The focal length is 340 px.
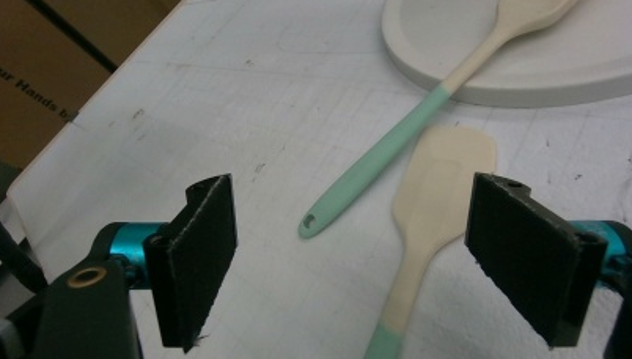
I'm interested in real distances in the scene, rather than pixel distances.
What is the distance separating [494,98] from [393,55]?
0.236 feet

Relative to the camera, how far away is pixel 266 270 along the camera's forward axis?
7.23 inches

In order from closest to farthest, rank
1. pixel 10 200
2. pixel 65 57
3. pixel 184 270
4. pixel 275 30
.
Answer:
pixel 184 270
pixel 275 30
pixel 10 200
pixel 65 57

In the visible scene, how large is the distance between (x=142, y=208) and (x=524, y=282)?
27.5 cm

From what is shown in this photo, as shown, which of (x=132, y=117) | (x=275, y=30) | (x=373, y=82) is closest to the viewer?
(x=373, y=82)

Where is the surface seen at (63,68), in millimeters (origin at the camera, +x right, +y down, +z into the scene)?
(-1188, -522, 1599)

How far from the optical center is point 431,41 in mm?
204

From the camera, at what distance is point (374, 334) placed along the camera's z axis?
0.14 meters

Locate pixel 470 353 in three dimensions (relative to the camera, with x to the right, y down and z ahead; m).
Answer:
(0.055, 0.062, 0.120)

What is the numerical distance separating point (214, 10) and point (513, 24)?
0.41 m

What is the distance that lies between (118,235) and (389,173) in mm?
133

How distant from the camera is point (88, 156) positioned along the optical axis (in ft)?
1.30

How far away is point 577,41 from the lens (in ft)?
0.51

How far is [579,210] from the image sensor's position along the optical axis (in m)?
0.13

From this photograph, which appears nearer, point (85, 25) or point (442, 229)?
point (442, 229)

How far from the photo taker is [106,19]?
164.2 cm

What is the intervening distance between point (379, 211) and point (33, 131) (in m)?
1.99

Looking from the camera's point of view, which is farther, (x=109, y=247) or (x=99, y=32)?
(x=99, y=32)

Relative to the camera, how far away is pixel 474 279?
0.437 ft

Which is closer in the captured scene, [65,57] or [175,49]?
[175,49]

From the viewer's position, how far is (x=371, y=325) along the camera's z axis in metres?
0.14

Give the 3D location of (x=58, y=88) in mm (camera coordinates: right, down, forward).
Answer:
(-1220, -429, 1611)

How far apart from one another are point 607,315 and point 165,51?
517 mm
